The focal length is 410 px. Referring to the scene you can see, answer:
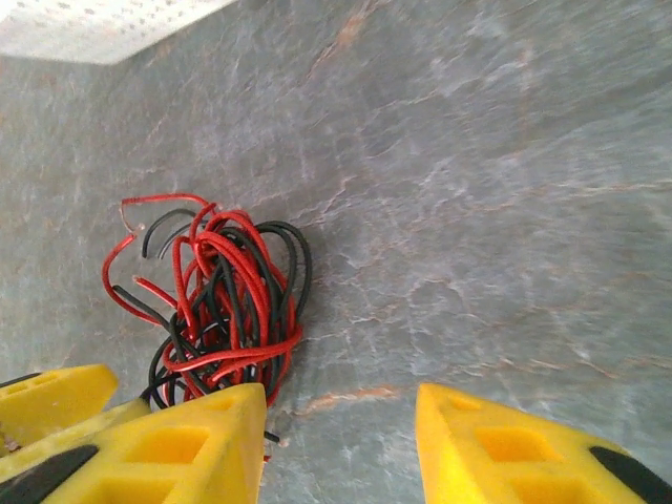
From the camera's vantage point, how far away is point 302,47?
0.210 meters

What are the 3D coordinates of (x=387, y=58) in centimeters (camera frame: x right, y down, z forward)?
(2.1, -8.4, 18.0)

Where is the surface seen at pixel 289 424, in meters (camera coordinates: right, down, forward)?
(-0.026, 0.091, 0.212)

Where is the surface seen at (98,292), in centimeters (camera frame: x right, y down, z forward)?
(-20.3, 3.7, 34.2)

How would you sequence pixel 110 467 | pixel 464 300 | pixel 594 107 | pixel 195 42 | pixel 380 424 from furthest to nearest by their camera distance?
pixel 195 42
pixel 380 424
pixel 464 300
pixel 594 107
pixel 110 467

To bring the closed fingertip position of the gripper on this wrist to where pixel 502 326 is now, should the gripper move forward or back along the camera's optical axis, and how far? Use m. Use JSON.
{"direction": "forward", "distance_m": 0.057}

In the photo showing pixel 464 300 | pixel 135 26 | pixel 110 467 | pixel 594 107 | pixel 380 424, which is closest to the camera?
pixel 110 467

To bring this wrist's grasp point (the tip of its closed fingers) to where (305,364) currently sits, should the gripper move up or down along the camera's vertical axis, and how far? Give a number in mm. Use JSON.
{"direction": "down", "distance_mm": 23}

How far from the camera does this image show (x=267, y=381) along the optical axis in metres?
0.198

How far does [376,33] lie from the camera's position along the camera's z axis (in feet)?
0.605

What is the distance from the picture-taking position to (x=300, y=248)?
20.9 centimetres

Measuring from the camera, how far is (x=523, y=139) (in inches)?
5.79

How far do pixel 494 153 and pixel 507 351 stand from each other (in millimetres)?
73

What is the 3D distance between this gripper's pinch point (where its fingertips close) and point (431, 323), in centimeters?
8.2

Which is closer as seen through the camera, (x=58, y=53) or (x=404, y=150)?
(x=404, y=150)

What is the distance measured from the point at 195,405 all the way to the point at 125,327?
27.5 cm

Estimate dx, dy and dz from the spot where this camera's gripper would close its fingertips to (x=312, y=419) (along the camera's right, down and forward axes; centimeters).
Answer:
(-1.4, 5.0, 10.9)

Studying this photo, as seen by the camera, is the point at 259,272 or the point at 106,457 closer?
the point at 106,457

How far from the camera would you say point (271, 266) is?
18.7cm

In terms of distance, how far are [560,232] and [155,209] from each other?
0.842 ft

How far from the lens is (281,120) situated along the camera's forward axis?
0.218 meters

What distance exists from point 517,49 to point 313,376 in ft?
0.543

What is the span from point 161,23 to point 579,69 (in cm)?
23.1

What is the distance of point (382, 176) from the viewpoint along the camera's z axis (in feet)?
0.595

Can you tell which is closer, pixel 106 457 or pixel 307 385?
pixel 106 457

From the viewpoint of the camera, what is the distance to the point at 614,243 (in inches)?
5.13

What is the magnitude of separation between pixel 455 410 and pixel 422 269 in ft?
0.316
